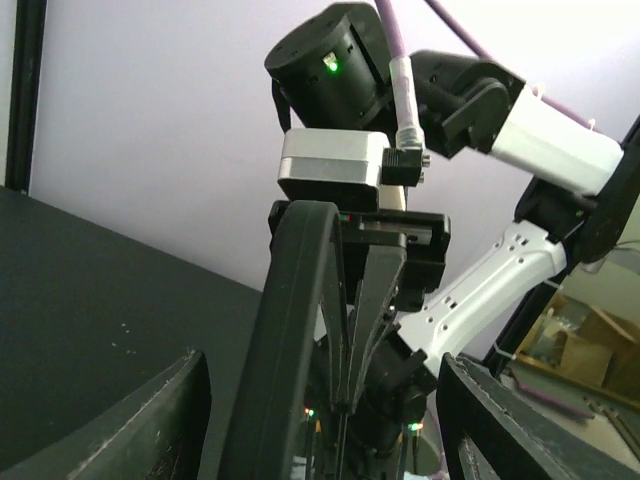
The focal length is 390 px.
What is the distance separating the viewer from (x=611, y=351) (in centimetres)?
269.4

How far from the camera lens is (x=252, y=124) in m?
0.685

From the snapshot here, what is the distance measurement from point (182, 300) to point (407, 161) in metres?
0.539

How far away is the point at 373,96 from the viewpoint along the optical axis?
24.3 centimetres

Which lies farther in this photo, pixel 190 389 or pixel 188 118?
pixel 188 118

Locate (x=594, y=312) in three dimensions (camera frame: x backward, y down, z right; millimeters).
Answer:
(-2660, 478, 1872)

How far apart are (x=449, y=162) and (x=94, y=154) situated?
0.653 m

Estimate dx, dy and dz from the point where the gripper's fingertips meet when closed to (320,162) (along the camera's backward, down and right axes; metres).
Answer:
(-0.064, -0.066, -0.001)

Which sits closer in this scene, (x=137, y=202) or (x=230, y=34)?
(x=230, y=34)

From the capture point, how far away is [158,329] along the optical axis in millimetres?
541

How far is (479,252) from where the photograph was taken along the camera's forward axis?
726 millimetres

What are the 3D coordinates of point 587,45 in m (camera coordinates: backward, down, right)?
(-0.580, -0.295, 0.398)

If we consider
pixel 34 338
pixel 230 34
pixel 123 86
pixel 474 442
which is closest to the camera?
pixel 474 442

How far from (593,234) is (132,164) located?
728 millimetres

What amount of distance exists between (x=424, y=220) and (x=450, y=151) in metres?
0.087

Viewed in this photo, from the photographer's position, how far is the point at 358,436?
1.511 feet

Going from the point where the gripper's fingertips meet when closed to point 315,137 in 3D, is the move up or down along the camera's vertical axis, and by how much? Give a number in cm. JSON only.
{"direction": "up", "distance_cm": 7.7}

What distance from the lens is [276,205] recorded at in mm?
228

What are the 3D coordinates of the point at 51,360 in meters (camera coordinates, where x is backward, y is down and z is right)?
(-0.435, 0.132, -0.302)

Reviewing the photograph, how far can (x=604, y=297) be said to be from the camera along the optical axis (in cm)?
263.8

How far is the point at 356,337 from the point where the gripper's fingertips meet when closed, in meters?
0.092

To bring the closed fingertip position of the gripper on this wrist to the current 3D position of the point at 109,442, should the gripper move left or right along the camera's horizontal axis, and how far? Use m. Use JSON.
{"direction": "left", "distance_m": 0.033}

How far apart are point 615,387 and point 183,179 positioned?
3311 mm

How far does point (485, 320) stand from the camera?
1.392 feet

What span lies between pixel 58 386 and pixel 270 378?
0.455m

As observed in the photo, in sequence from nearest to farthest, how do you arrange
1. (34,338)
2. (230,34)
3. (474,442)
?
1. (474,442)
2. (34,338)
3. (230,34)

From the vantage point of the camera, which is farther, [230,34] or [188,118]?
[188,118]
